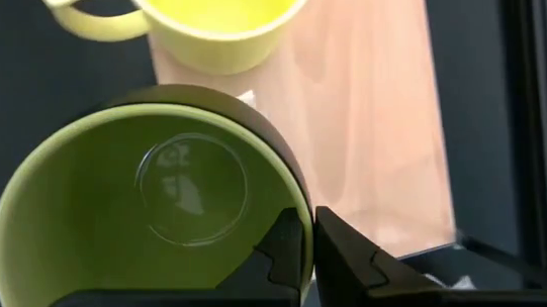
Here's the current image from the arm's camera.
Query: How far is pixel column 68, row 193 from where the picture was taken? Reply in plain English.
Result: The camera sees pixel column 68, row 193 at a depth of 11.2 cm.
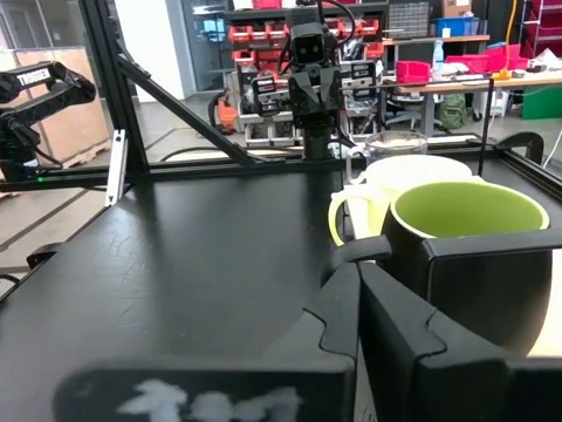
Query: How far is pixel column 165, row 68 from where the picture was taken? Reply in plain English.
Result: The camera sees pixel column 165, row 68 at a depth of 498.1 cm.
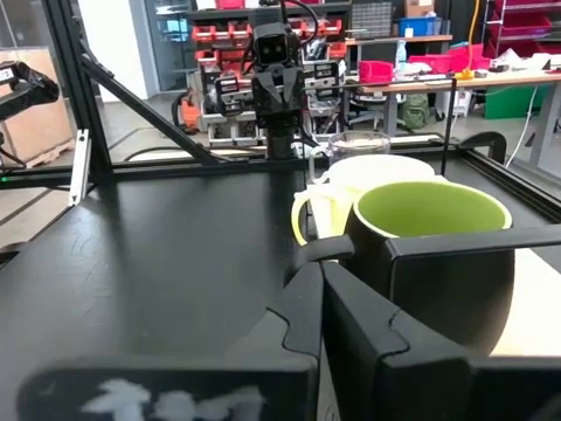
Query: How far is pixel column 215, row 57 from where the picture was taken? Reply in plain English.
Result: The camera sees pixel column 215, row 57 at a depth of 206.1 cm.
